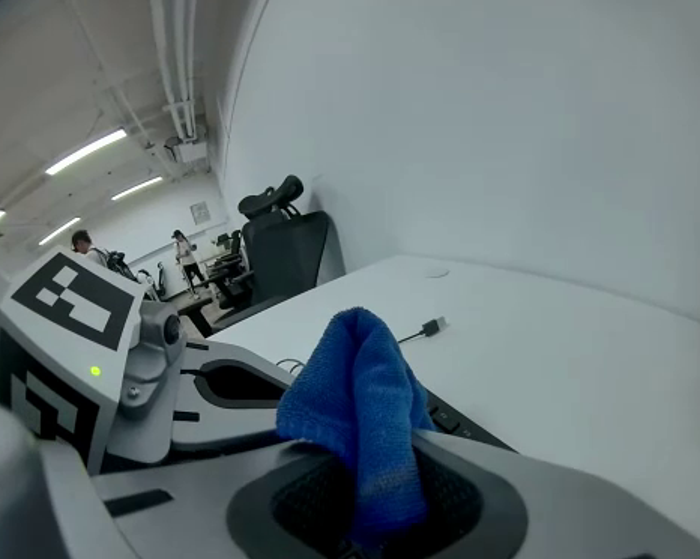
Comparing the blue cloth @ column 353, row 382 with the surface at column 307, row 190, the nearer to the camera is the blue cloth @ column 353, row 382.
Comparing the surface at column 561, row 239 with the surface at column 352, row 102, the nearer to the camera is the surface at column 561, row 239.
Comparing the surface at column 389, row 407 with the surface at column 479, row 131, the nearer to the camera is the surface at column 389, row 407.
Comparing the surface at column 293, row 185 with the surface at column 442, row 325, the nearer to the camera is the surface at column 442, row 325.
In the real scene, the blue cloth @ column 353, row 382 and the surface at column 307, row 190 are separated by 36.3in, point to point.
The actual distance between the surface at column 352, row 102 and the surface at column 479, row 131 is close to 14.5in.
